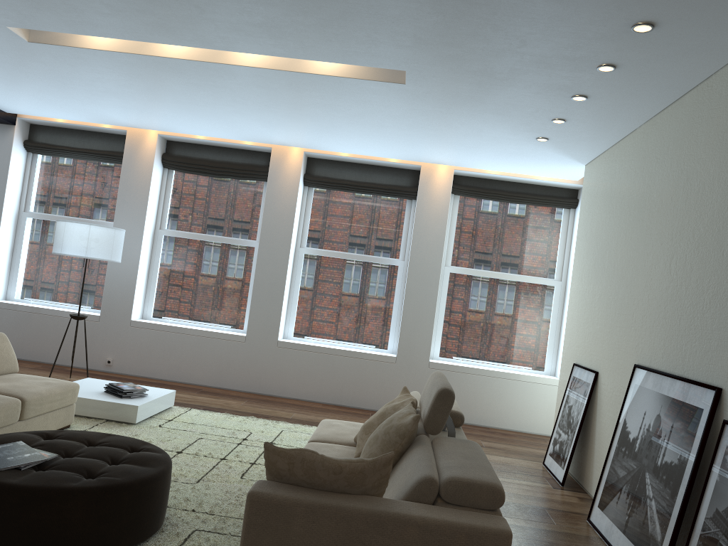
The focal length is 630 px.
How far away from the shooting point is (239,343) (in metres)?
7.66

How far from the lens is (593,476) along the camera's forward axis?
5076 mm

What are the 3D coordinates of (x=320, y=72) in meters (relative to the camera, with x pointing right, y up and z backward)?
(-0.34, 1.54, -4.84)

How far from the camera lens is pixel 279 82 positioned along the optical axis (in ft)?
16.9

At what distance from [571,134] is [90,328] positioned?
19.6 ft

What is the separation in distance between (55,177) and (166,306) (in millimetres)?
2266

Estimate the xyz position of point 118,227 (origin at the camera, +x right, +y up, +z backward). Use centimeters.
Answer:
(-304, 57, -781)

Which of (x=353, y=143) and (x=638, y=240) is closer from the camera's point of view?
(x=638, y=240)

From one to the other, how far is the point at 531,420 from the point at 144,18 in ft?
19.2

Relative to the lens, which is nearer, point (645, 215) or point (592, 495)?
point (645, 215)

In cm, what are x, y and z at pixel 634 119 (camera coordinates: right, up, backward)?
(211, 119, -491)

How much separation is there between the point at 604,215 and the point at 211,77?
3.64 meters

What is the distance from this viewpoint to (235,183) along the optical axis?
812cm

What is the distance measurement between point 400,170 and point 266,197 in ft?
5.60

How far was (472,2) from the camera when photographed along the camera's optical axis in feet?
11.1

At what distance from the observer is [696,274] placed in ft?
12.3

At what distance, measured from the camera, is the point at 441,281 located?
25.9 feet

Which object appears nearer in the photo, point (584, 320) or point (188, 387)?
point (584, 320)

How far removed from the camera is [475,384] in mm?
7482

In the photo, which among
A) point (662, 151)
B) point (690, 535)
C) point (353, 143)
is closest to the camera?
point (690, 535)

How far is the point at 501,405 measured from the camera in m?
7.46

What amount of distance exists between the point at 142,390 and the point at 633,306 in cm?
419

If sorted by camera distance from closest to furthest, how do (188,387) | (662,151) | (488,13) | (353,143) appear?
1. (488,13)
2. (662,151)
3. (353,143)
4. (188,387)
